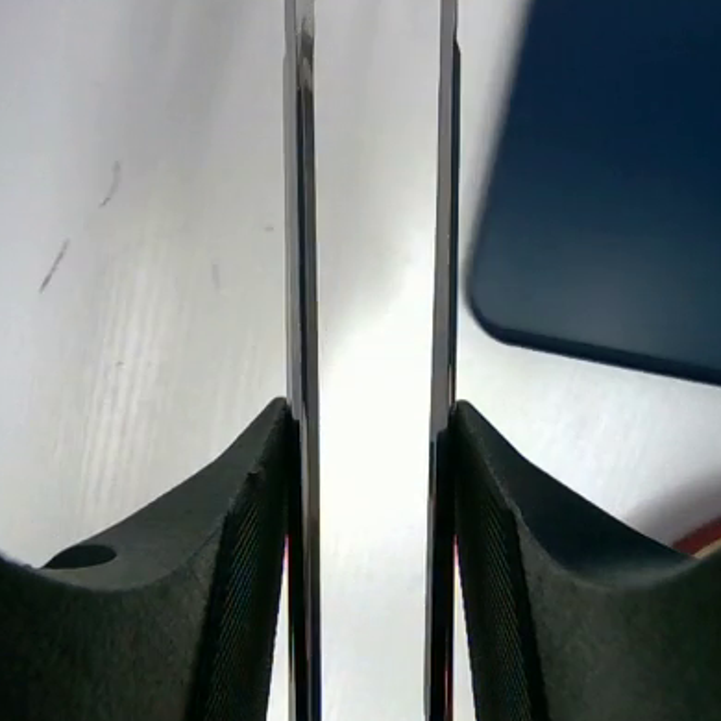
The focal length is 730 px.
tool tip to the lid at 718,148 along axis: 0.170 meters
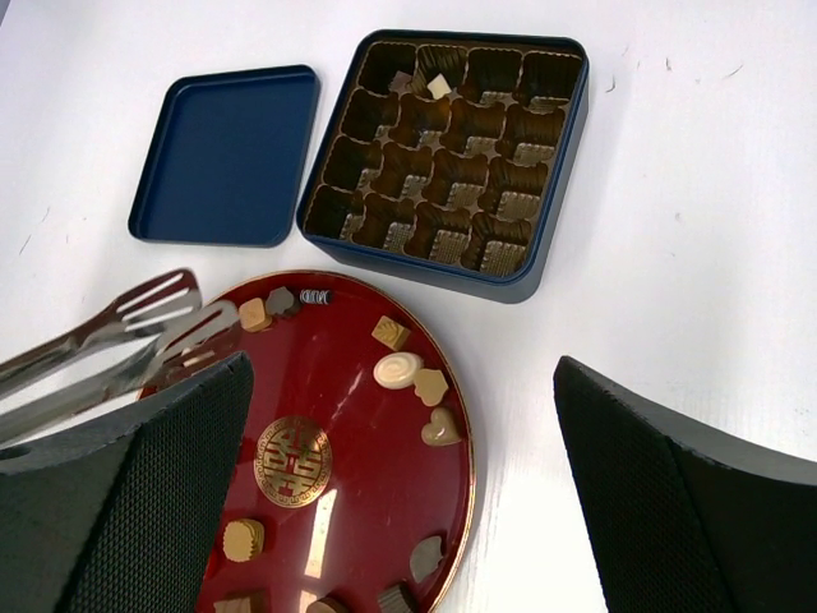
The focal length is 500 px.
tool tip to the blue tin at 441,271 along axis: 0.155 meters
